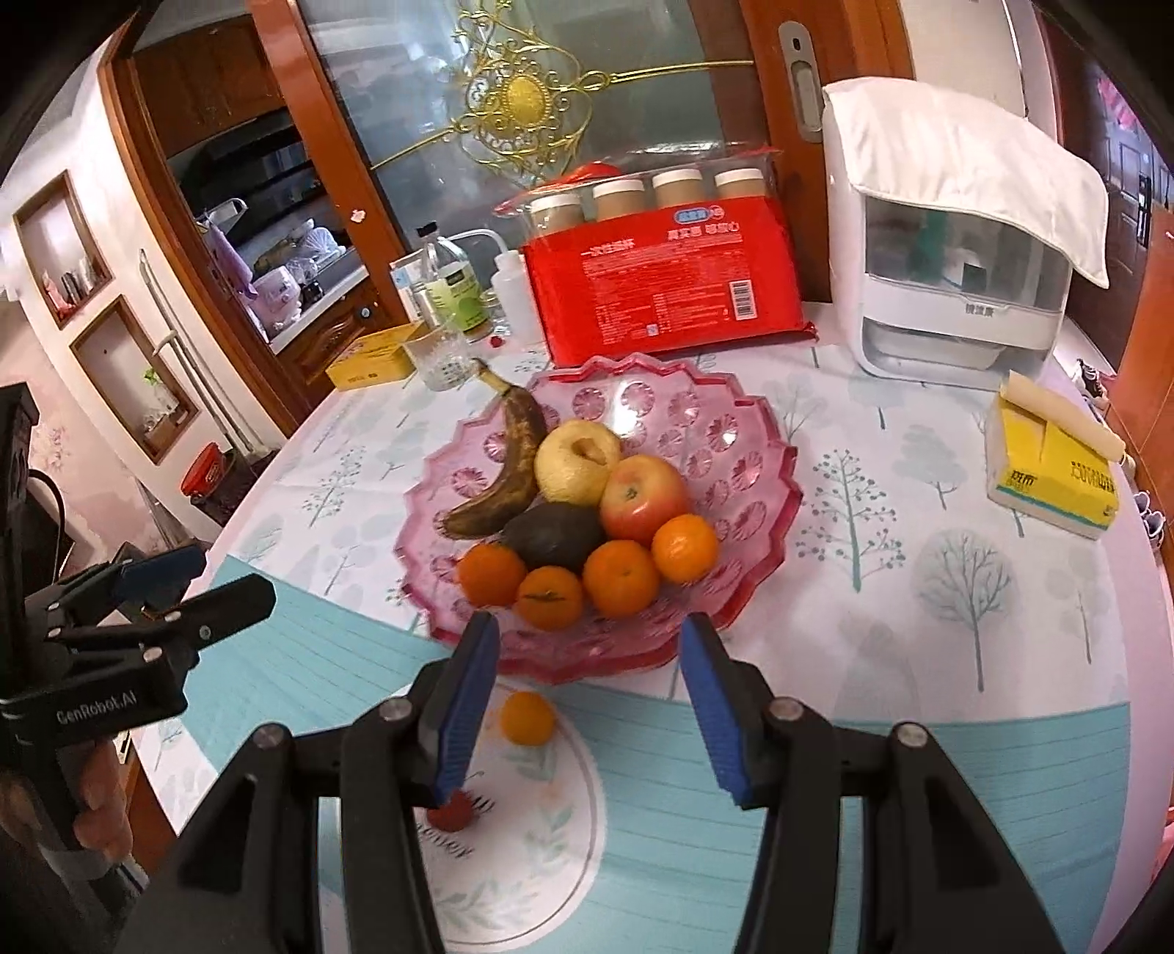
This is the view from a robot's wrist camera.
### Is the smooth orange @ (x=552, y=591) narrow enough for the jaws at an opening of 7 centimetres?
yes

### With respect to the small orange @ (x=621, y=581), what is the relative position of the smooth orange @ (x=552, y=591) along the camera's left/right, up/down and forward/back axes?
left 4.0 centimetres, then down 0.5 centimetres, then back 0.2 centimetres

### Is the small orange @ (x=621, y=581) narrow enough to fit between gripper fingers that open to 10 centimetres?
yes

